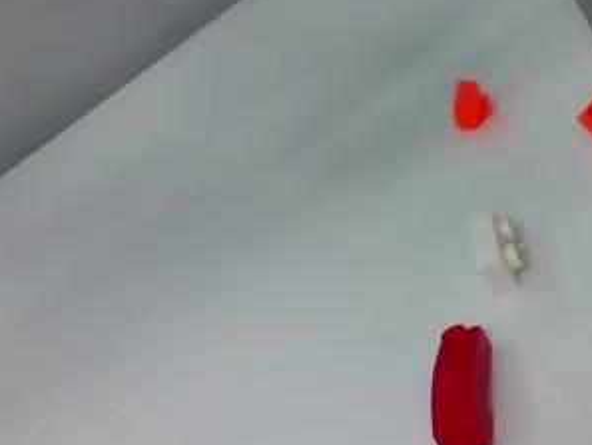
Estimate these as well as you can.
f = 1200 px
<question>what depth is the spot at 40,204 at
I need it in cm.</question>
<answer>72.5 cm.</answer>
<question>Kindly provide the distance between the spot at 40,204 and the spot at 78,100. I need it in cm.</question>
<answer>11.6 cm.</answer>
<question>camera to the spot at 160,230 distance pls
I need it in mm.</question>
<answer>618 mm.</answer>
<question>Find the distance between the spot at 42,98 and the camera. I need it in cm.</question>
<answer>81.0 cm.</answer>
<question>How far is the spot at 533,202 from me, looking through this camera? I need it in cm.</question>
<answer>46.0 cm.</answer>
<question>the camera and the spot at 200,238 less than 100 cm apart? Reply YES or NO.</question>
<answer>YES.</answer>
